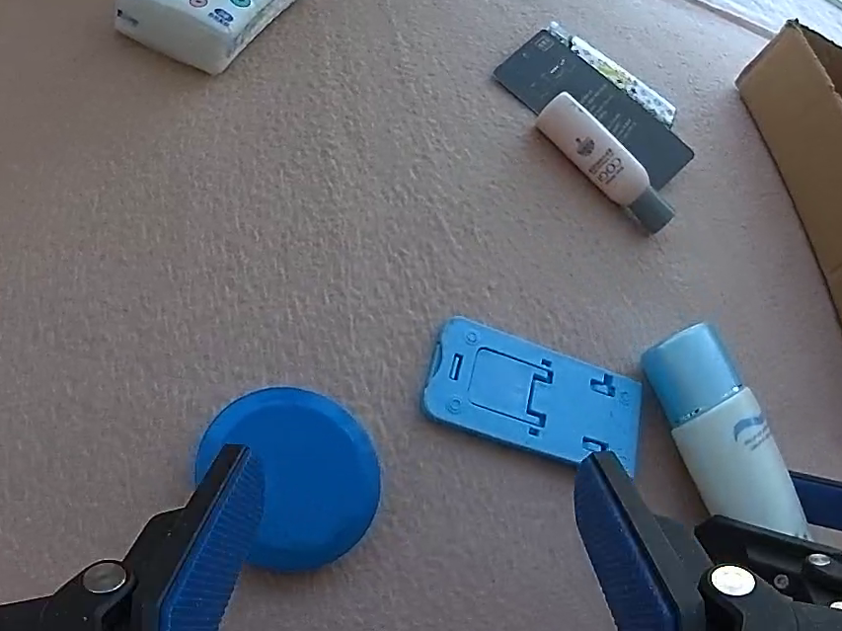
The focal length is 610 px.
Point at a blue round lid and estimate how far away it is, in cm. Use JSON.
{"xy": [320, 461], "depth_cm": 15.4}
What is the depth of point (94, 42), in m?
0.204
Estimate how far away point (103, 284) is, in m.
0.167
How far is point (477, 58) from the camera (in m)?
0.268
